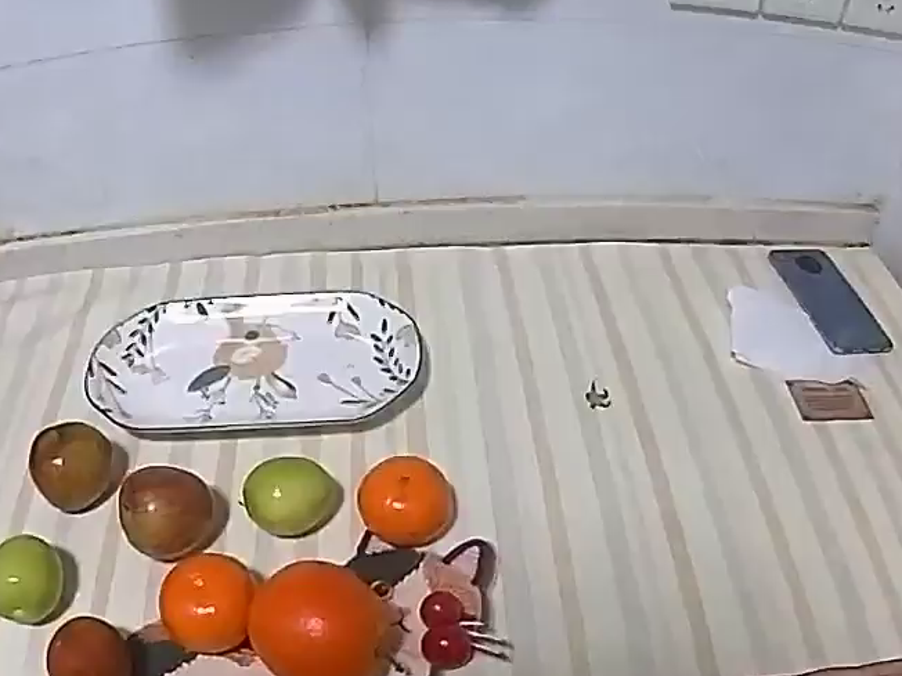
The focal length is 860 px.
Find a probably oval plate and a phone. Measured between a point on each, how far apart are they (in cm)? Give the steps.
Probably oval plate: at (248, 364), depth ≈ 71.6 cm
Phone: at (816, 282), depth ≈ 75.6 cm
Gap across the image ≈ 56.2 cm
Depth gap = 75.6 − 71.6 = 4.0 cm
Distance = √(gap across the image² + depth gap²) = √(56.2² + 4.0²) = 56.3 cm
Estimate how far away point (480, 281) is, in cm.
78.3
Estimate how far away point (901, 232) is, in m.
0.790
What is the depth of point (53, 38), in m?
0.653
